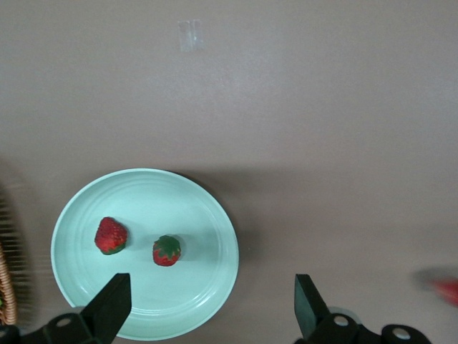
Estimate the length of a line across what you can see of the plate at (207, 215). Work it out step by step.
Actual span ≈ 19.8 cm
Opposite edges: (68, 202), (224, 302)
Span in the image = √((224 − 68)² + (302 − 202)²) = 185 px
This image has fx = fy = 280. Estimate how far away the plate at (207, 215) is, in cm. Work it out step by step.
Distance from the camera = focal length × actual span ÷ span in the image = 280 × 19.8 ÷ 185 = 30.0 cm
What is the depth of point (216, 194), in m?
0.315
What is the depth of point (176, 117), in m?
0.299
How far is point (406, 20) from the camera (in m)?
0.291
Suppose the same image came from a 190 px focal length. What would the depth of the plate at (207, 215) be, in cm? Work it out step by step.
Distance from the camera = focal length × actual span ÷ span in the image = 190 × 19.8 ÷ 185 = 20.3 cm
